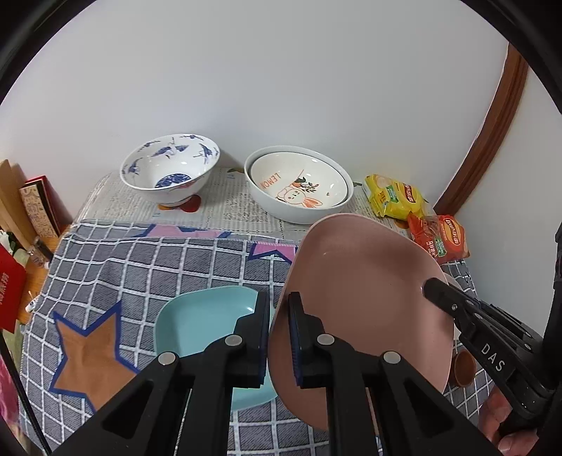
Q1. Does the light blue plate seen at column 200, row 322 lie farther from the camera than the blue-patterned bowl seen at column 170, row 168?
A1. No.

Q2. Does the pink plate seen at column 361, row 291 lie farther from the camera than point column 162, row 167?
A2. No.

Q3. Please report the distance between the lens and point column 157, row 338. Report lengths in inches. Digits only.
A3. 8

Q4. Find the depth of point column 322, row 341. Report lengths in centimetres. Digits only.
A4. 8

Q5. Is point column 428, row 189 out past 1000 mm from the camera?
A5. No.

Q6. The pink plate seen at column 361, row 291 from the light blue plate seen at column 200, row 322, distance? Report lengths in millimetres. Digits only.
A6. 186

